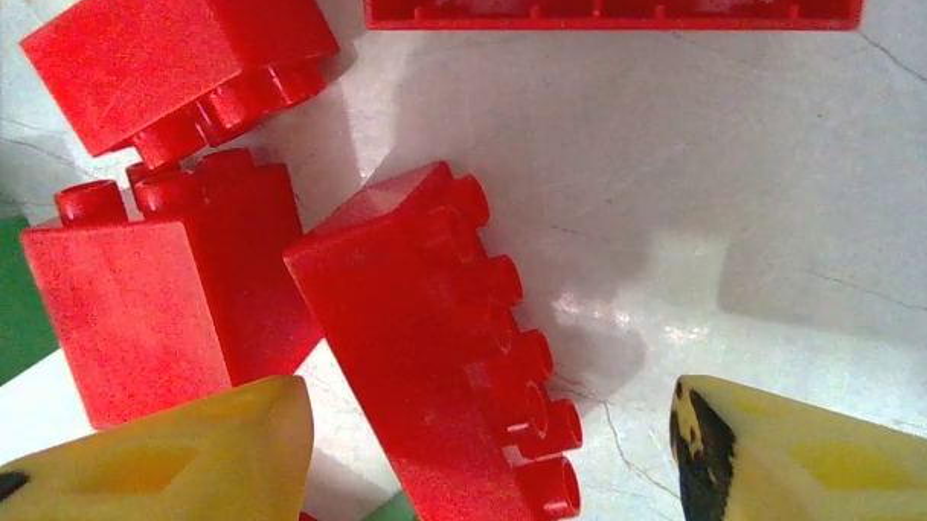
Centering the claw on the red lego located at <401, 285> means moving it 1.3 centimetres to the left and 2.2 centimetres up.
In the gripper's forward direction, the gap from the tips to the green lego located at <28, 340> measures 3.3 centimetres.
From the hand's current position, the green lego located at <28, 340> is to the left.
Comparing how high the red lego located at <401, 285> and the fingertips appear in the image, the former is higher.
